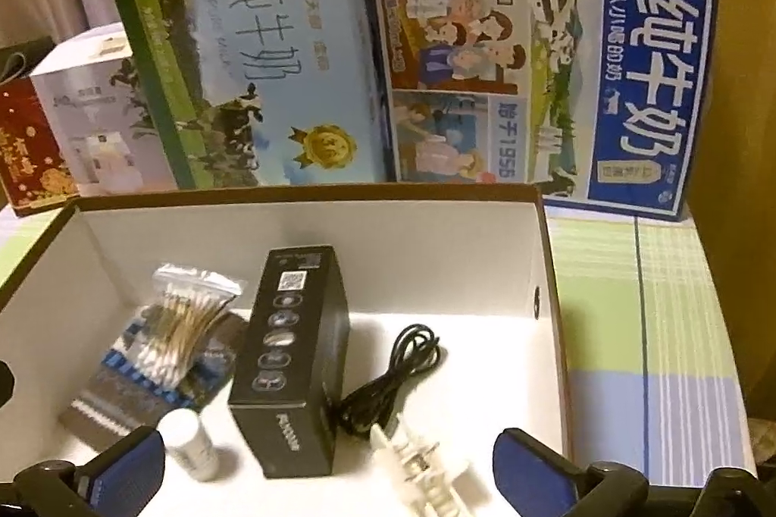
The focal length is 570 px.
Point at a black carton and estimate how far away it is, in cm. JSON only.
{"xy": [291, 359], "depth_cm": 30.3}
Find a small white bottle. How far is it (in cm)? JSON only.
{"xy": [195, 448], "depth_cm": 32.0}
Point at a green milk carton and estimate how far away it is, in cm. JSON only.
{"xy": [248, 54], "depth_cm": 42.8}
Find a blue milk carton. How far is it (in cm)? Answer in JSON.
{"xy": [543, 79], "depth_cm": 41.2}
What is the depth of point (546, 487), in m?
0.102
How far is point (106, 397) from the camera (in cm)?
37.8
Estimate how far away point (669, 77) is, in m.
0.365
